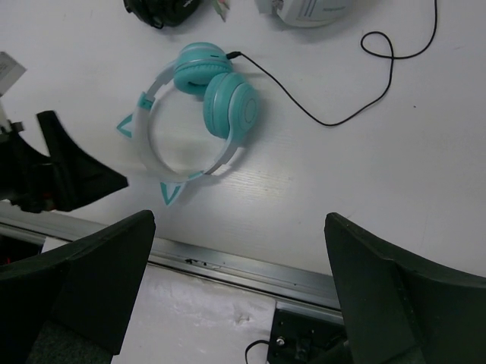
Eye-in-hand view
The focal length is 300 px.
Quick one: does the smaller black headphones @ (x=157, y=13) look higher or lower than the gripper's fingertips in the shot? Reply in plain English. In the shot, the smaller black headphones @ (x=157, y=13) appears higher than the gripper's fingertips.
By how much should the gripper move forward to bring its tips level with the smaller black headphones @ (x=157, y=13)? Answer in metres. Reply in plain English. The approach-axis offset between the TCP and the smaller black headphones @ (x=157, y=13) is 0.408 metres.
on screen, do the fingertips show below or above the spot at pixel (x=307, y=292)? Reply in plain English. The fingertips appear above the spot at pixel (x=307, y=292) in the camera image.
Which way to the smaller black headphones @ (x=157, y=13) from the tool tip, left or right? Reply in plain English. To line up with the smaller black headphones @ (x=157, y=13), the gripper must shift left.
